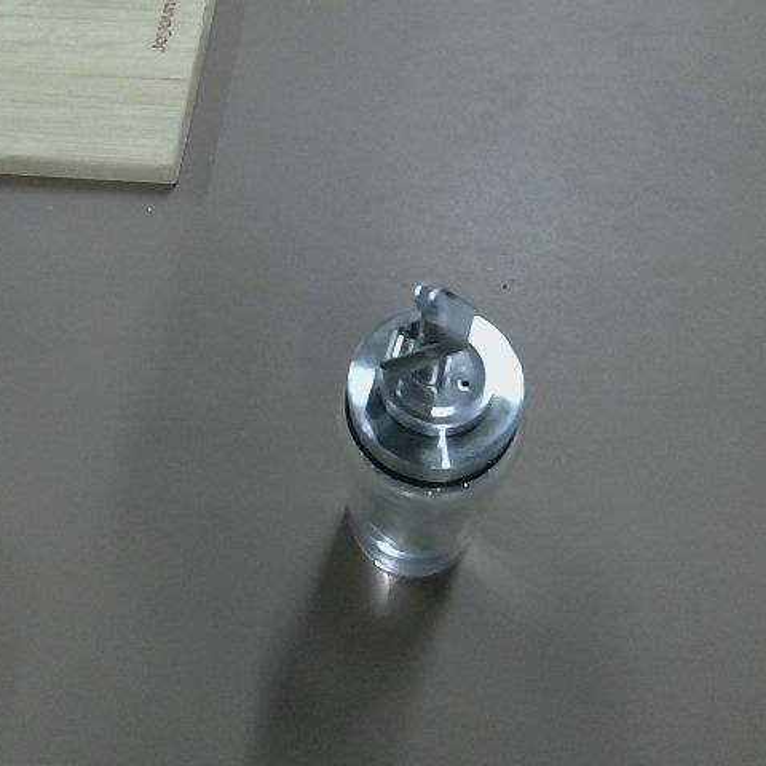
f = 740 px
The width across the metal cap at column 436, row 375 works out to 5.3 cm.
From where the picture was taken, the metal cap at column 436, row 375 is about 20.5 cm away.
